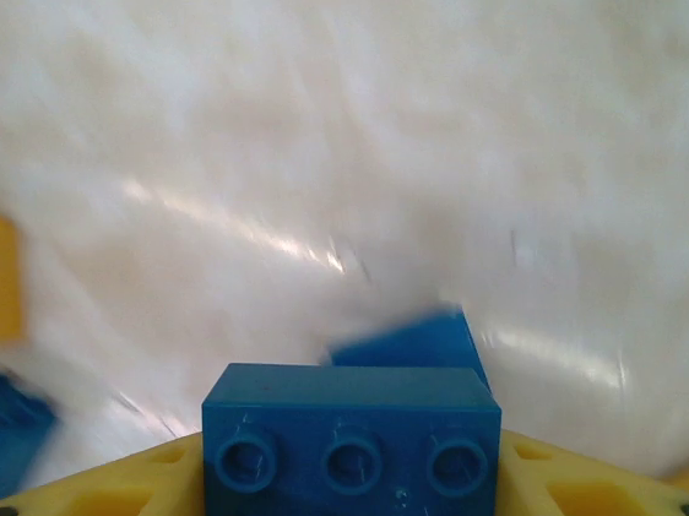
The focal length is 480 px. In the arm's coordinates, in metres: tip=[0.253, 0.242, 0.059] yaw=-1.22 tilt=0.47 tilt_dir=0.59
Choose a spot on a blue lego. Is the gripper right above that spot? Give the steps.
Blue lego: pixel (352, 460)
Where the gripper would land: (344, 457)
Error right in the picture ≈ 0.003 m
Error up in the picture ≈ 0.005 m
Picture right, in the arm's axes = (cos(yaw), sin(yaw)) = (cos(-1.22), sin(-1.22)) = (0.344, -0.939)
Picture up, in the arm's axes = (-sin(yaw), cos(yaw)) = (0.939, 0.344)
Move = error right * picture right + error up * picture up = 0.003 * (0.344, -0.939) + 0.005 * (0.939, 0.344) = (0.006, -0.001) m
New position = tip + move = (0.253, 0.242) + (0.006, -0.001) = (0.259, 0.241) m
Length of the move = sqrt(0.006^2 + (-0.001)^2) = 0.006 m
Lined up (within 0.02 m)? 0.006 < 0.02, so yes
